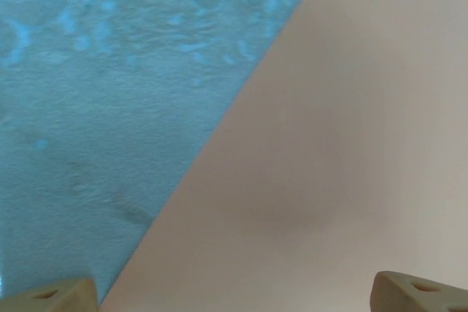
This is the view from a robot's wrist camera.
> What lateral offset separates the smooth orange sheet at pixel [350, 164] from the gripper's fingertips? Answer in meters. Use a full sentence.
The TCP must translate sideways to align with the smooth orange sheet at pixel [350, 164], by 0.041 meters to the right.
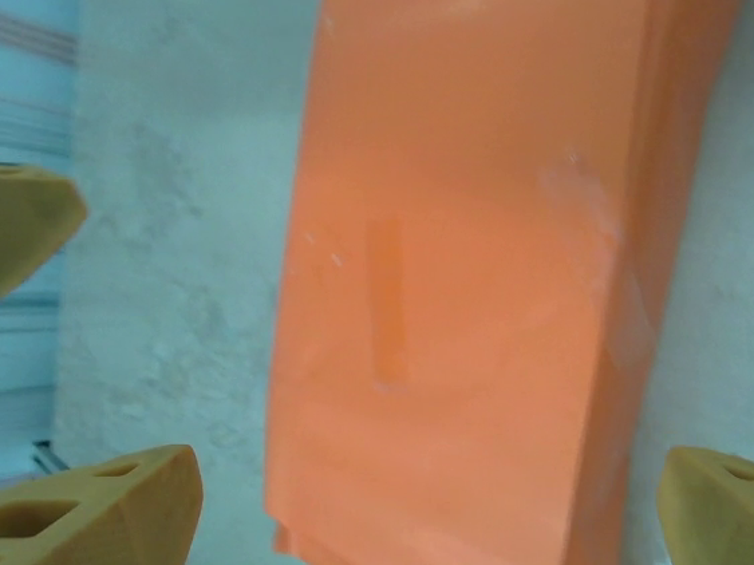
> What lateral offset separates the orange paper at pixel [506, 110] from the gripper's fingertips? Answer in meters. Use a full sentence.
The TCP must translate sideways to align with the orange paper at pixel [506, 110], by 0.024 meters to the right.
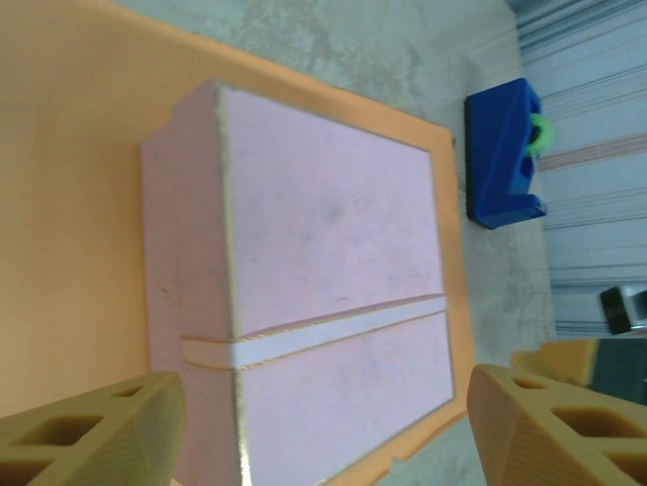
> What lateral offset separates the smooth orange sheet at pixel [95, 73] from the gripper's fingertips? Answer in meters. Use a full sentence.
The TCP must translate sideways to align with the smooth orange sheet at pixel [95, 73], by 0.099 meters to the left.
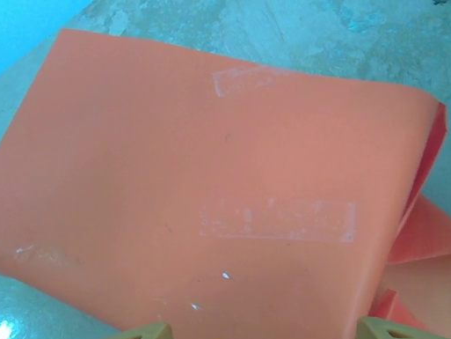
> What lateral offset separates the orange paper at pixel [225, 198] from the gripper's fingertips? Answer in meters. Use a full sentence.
The TCP must translate sideways to align with the orange paper at pixel [225, 198], by 0.016 meters to the left.
